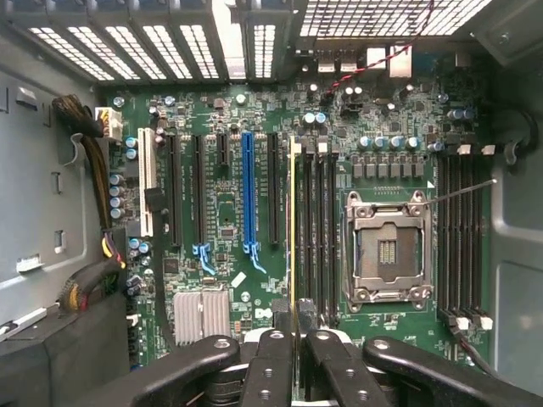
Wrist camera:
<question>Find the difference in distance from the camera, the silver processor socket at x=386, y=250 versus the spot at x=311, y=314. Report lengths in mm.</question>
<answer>143 mm</answer>
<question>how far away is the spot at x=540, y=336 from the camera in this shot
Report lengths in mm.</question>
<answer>244 mm</answer>
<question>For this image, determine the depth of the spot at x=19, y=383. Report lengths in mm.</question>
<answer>157 mm</answer>
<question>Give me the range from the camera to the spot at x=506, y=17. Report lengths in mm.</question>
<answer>206 mm</answer>
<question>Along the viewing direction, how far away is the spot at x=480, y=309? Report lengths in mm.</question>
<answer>287 mm</answer>
